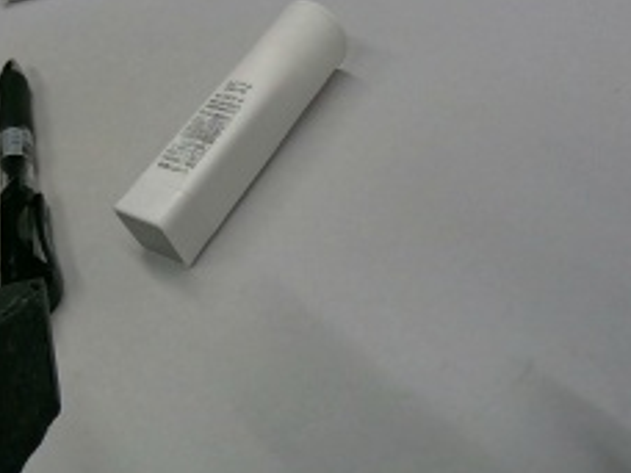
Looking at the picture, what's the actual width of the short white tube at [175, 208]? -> about 2.2 centimeters
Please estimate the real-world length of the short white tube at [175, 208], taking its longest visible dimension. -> about 8.9 centimeters
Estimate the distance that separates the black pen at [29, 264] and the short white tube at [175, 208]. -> about 4.9 centimeters
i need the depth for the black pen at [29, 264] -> about 16.8 centimeters
